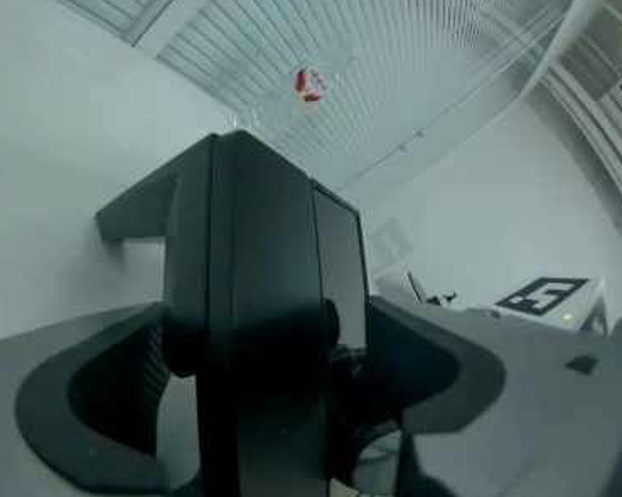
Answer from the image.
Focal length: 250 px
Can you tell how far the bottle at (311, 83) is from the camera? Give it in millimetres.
308 millimetres
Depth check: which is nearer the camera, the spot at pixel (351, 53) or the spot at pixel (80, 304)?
the spot at pixel (80, 304)
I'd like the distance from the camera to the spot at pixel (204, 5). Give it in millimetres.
211 millimetres
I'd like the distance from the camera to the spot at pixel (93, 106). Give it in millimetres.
137 millimetres
